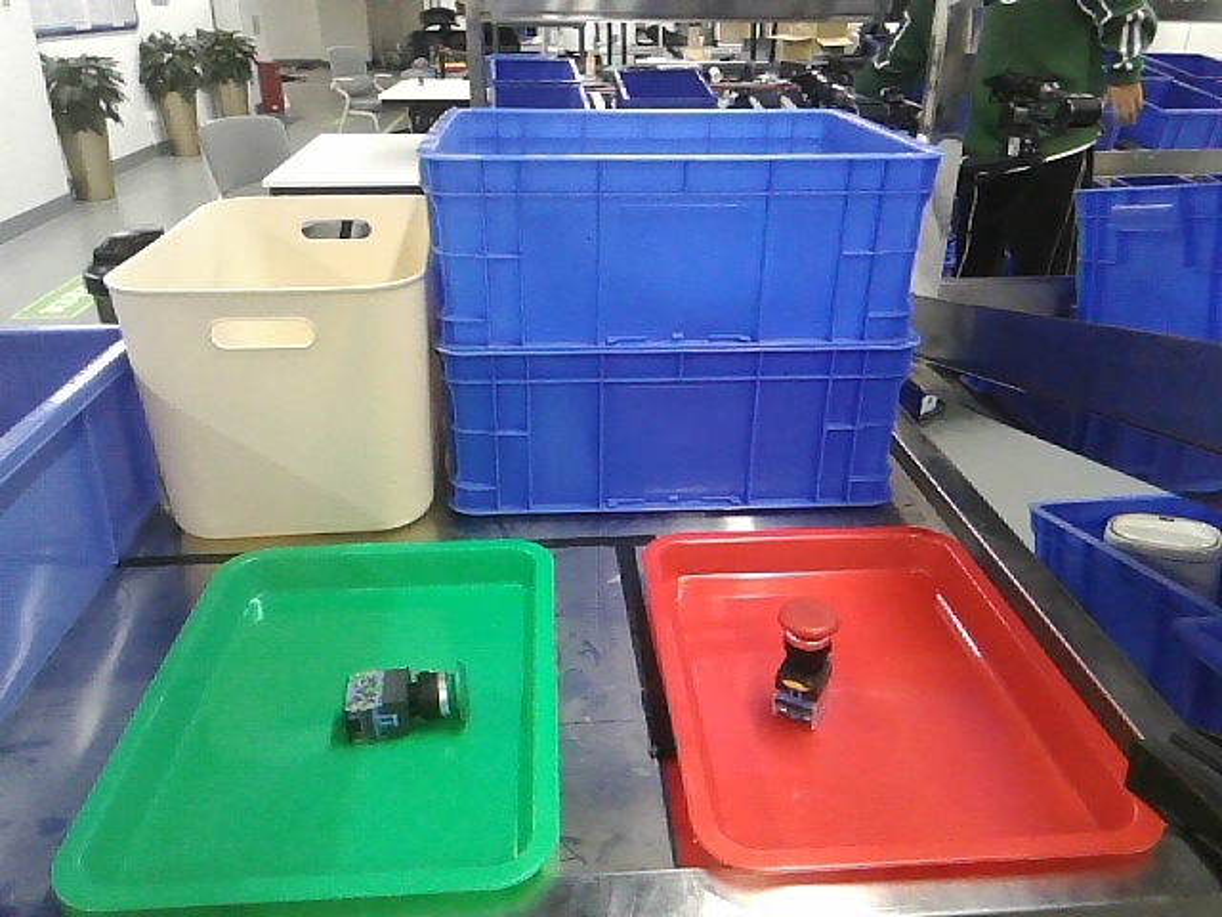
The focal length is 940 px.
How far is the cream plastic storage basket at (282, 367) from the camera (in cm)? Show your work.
True size ≈ 24.1 cm
Edge pixels: (132, 370), (432, 364)
Size in pixels = √((432 − 132)² + (370 − 364)²) = 300 px
Distance from the camera = focal length × true size / size in pixels = 940 × 24.1 / 300 = 75.5 cm
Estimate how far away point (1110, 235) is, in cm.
101.2
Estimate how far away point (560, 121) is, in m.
1.013
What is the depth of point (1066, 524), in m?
1.257
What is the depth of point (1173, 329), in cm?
93.6
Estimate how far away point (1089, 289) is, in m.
1.072
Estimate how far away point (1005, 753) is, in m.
0.601
